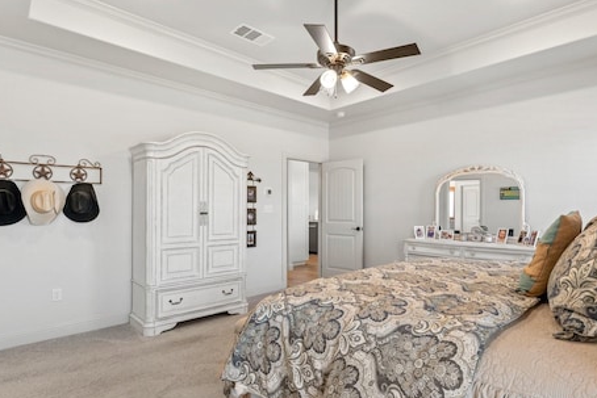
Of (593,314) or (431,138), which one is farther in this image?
(431,138)

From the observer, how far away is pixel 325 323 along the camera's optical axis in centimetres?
140

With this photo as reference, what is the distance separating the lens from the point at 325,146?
5.78 metres

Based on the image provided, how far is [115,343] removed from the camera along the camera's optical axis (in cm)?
325

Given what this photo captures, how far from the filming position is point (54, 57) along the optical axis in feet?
11.3

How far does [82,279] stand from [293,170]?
491 cm

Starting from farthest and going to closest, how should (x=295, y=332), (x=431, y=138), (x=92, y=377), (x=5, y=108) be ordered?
1. (x=431, y=138)
2. (x=5, y=108)
3. (x=92, y=377)
4. (x=295, y=332)

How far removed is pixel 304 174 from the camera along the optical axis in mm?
8002

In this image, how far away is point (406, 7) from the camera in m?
3.02

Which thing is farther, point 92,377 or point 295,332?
point 92,377

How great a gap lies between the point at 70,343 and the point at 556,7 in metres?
5.09

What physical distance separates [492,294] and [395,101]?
3.51m

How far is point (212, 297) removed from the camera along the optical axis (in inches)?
152

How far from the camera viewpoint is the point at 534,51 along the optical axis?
319cm

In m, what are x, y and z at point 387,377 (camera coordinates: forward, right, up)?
(1.13, 0.29, -0.58)

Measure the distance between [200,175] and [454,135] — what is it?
9.85 ft

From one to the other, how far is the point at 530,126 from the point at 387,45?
5.74 ft

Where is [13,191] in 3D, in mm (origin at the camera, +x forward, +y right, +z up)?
(3202, -2386, 58)

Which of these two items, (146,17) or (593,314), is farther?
(146,17)

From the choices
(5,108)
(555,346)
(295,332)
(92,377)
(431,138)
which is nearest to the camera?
(555,346)

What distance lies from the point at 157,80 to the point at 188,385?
310 centimetres

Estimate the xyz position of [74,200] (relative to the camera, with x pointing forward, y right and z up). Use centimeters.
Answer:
(346, -205, -2)

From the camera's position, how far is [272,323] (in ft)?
5.11
